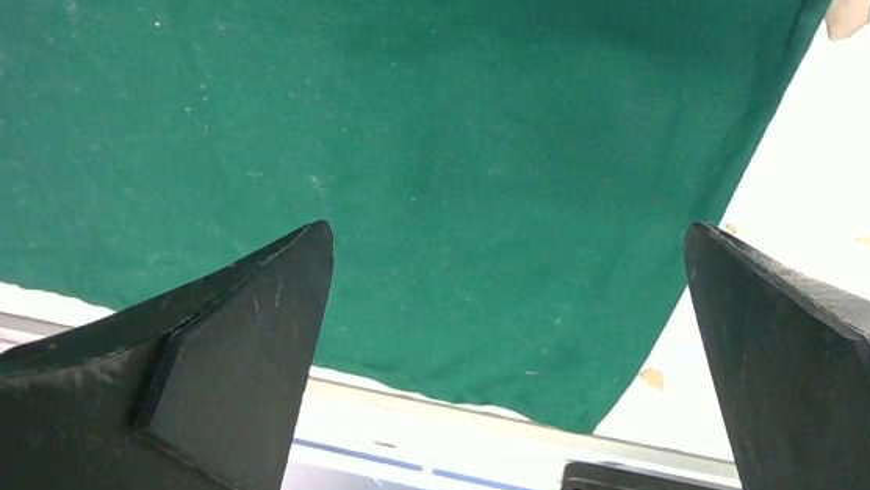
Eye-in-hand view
Prompt: What forward advance puts the fingertips level with the green cloth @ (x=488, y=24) in cm?
Response: roughly 6.1 cm

Prompt: In which direction and by how much should the end effector translate sideways to align with the green cloth in cm?
Response: left by 0.6 cm

